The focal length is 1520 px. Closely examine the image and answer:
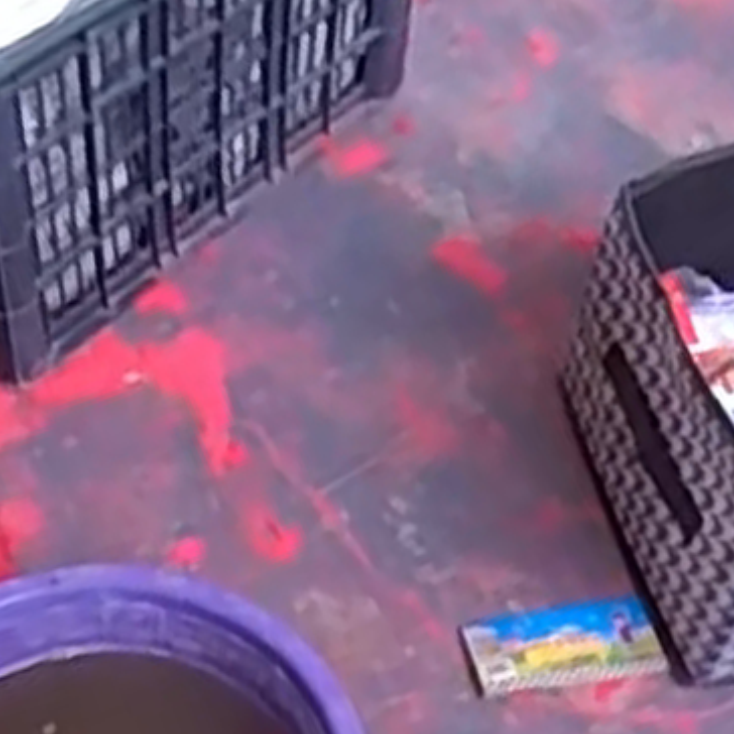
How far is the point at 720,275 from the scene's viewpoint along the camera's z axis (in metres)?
1.11

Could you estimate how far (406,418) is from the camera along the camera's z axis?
112.1 centimetres

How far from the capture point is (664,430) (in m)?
0.97

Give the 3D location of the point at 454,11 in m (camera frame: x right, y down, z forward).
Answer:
(0.083, -0.341, 1.474)

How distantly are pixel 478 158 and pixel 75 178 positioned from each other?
0.40 meters

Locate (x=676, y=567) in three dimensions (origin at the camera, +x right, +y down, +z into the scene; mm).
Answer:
(192, 125, 958)

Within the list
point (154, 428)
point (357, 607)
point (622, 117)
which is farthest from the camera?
point (622, 117)

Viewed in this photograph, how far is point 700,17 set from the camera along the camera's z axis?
145.8cm

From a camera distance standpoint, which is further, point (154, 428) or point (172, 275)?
point (172, 275)

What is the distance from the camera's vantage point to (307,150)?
51.87 inches

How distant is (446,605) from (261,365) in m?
0.24

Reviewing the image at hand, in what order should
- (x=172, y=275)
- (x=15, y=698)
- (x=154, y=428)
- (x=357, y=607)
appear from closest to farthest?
(x=15, y=698), (x=357, y=607), (x=154, y=428), (x=172, y=275)

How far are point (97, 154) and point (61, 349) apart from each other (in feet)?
0.55

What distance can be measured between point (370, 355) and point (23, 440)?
0.872 ft

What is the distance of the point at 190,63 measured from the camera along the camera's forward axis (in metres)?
1.11

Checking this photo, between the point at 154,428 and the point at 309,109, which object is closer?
the point at 154,428

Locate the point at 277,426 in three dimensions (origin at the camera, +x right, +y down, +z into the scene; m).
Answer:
(-0.066, 0.043, 1.103)

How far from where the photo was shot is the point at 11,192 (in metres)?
1.00

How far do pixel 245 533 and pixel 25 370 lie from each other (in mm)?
227

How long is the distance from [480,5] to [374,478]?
602mm

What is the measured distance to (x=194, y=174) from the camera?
1.21m

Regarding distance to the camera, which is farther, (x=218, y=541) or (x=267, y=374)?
(x=267, y=374)

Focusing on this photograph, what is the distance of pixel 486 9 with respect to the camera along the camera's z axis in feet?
4.88
